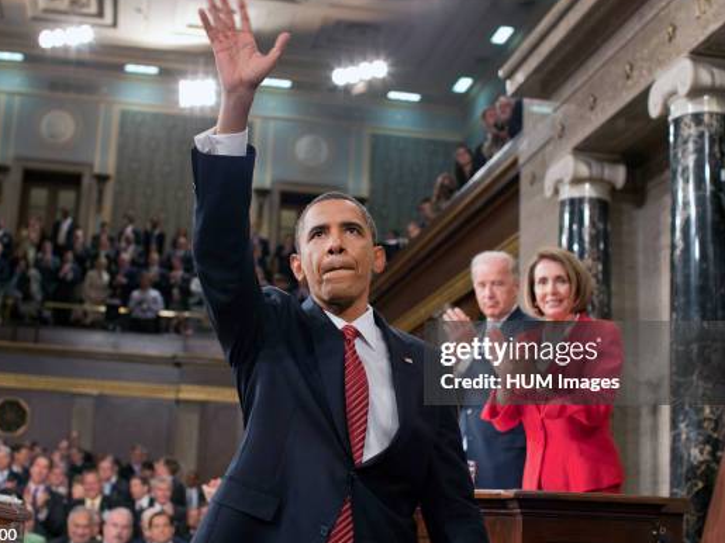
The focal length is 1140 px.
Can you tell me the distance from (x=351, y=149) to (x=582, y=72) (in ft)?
41.2

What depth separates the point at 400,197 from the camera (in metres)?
18.9

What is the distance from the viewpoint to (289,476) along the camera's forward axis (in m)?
1.98

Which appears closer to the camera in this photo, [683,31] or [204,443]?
[683,31]

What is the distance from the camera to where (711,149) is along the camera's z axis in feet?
17.4

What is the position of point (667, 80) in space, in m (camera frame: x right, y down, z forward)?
(1.46, -0.91, 5.49)

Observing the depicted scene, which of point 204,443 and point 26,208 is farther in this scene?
point 26,208

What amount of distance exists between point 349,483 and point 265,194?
54.8ft

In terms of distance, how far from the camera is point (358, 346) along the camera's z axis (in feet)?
7.10

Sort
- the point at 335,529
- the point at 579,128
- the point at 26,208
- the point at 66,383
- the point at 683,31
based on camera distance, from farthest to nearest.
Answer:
the point at 26,208
the point at 66,383
the point at 579,128
the point at 683,31
the point at 335,529

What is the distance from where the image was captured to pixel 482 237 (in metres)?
9.19

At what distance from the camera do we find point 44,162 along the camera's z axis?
18.2 meters

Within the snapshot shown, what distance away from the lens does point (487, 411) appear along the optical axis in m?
3.41

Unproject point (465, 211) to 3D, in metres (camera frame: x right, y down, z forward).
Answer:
(0.84, -0.49, 9.33)

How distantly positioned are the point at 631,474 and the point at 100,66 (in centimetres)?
1423

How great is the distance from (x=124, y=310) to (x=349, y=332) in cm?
1366

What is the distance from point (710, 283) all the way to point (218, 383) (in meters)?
11.1

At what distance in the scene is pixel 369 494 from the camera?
6.51ft

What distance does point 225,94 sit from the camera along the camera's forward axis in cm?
195

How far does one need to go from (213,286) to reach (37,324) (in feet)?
45.1

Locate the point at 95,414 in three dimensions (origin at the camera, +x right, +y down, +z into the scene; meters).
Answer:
(-3.61, 1.93, 15.36)

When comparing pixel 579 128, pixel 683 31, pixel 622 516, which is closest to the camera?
pixel 622 516
